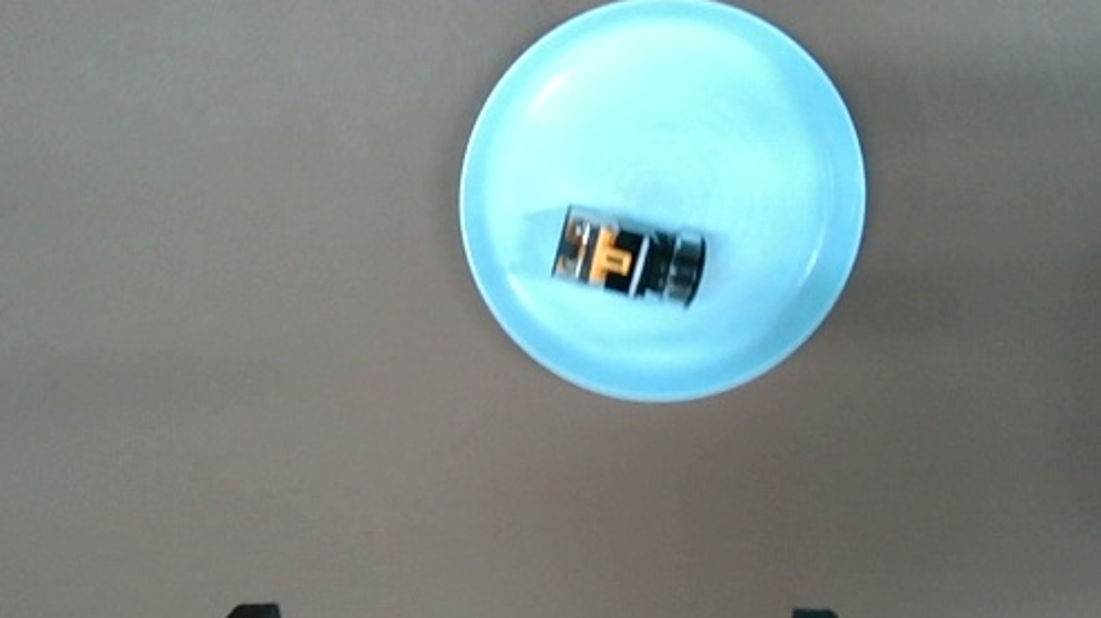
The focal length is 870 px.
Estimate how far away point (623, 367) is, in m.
0.429
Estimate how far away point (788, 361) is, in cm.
43.8
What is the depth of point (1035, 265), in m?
0.421
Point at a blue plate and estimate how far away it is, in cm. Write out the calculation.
Location: (668, 114)
Opposite edges: (461, 198), (864, 198)
Size in pixels = 864 - 461 = 403 px
Real size ~ 18.5 cm
Depth = focal length * real size / size in pixels = 870 * 18.5 / 403 = 39.9 cm
